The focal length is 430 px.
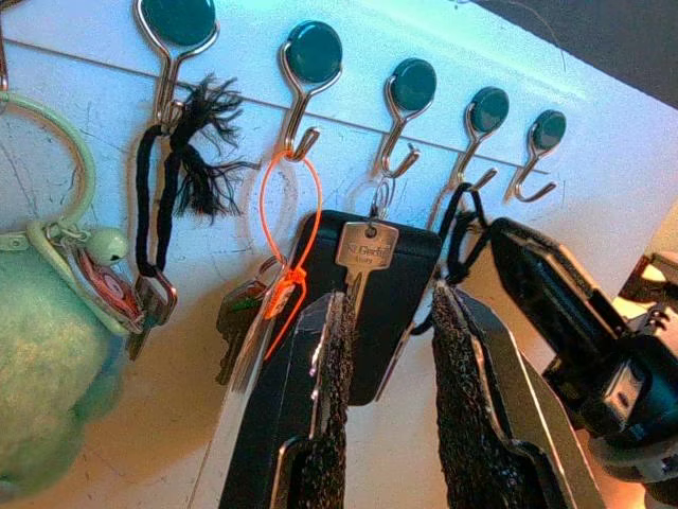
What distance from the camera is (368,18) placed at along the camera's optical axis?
0.147m

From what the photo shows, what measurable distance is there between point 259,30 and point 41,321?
10.7 cm

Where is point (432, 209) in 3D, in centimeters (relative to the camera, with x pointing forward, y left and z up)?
(20.3, -4.2, 2.1)

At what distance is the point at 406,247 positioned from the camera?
0.184 m

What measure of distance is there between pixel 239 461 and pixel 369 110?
132mm

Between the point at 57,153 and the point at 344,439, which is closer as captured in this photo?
the point at 344,439

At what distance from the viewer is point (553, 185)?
0.242 metres

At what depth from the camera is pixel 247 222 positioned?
0.162 m

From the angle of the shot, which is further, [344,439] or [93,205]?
[93,205]

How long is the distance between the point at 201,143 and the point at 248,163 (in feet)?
0.057

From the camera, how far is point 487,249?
236 mm

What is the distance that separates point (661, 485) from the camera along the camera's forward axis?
0.601 feet

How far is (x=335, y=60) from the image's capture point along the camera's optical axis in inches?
5.72

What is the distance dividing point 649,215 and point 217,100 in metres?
0.307

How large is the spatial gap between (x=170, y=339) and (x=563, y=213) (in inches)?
8.88

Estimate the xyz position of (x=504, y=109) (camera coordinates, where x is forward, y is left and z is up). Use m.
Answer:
(0.189, -0.071, 0.063)

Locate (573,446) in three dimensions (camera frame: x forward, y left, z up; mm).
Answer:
(64, -34, -29)

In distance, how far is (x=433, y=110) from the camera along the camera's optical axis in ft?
0.581

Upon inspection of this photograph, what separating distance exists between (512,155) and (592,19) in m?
0.069

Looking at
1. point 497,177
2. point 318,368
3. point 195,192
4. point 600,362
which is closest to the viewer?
point 318,368

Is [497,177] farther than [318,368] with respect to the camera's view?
Yes

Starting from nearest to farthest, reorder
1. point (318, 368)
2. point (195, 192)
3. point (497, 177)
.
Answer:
1. point (318, 368)
2. point (195, 192)
3. point (497, 177)

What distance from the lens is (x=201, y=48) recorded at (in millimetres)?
127
